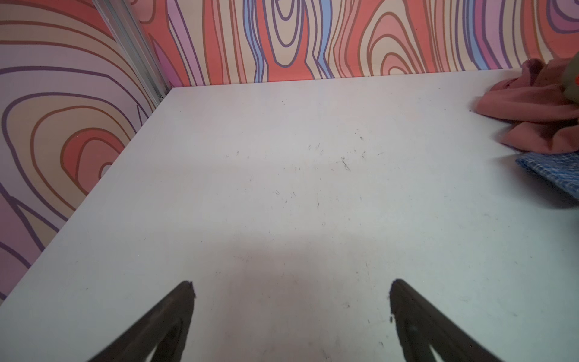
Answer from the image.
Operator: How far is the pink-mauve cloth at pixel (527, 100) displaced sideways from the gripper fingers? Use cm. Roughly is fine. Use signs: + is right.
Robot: 29
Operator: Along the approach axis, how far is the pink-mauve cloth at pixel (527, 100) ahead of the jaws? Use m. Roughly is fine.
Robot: 0.19
